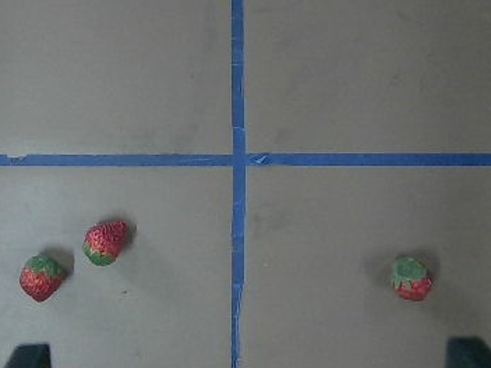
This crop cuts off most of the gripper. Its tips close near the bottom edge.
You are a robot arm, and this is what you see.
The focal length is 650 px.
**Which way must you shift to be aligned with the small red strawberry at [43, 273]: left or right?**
left

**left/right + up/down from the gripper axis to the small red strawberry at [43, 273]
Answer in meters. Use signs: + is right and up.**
-0.135, -0.096

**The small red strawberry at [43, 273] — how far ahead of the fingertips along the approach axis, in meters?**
0.337

